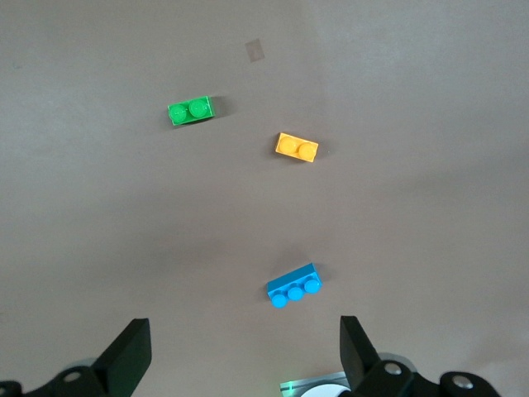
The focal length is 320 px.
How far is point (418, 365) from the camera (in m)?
0.664
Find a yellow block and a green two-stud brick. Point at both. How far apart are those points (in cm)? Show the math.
Yellow block: at (293, 146), depth ≈ 49.7 cm
Green two-stud brick: at (197, 109), depth ≈ 47.0 cm
Offset in the image plane ≈ 15.2 cm
Depth offset = 49.7 - 47.0 = 2.7 cm
Distance = √(offset in the image plane² + depth offset²) = √(15.2² + 2.7²) = 15.4 cm
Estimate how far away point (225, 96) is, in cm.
51.6
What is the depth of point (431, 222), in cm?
58.0
